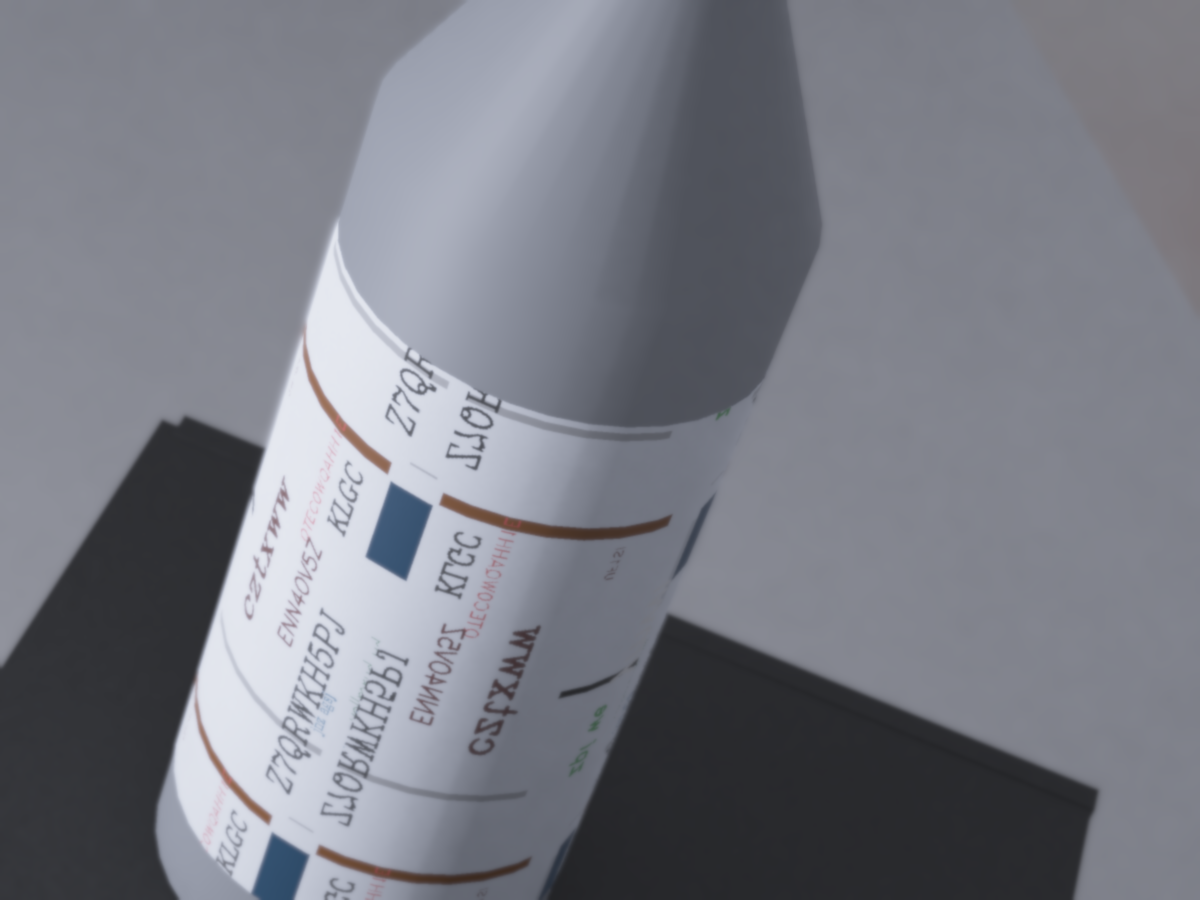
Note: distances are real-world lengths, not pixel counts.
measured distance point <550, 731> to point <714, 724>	0.117m
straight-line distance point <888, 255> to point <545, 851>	0.857m
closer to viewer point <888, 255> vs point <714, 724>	point <714, 724>
